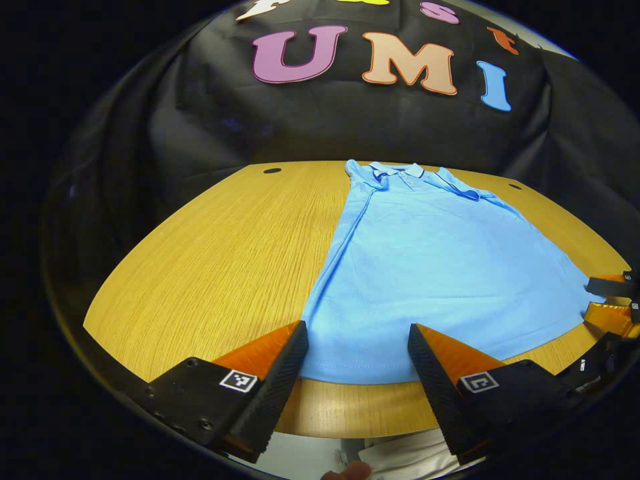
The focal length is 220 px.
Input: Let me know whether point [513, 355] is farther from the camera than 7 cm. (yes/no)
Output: yes
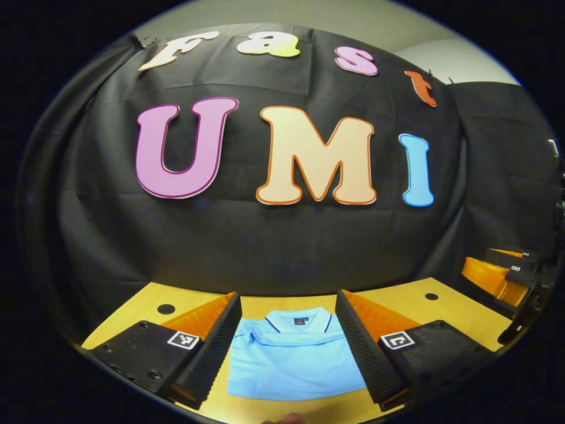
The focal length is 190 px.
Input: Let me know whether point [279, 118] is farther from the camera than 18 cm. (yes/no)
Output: yes
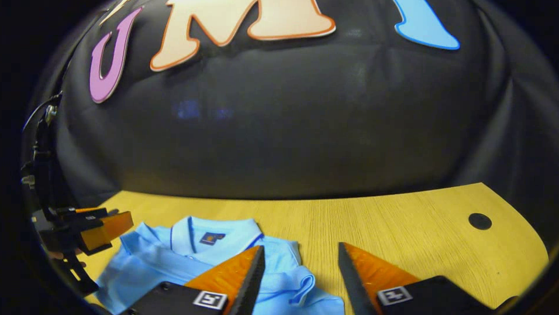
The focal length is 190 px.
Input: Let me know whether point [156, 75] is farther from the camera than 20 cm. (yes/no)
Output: yes
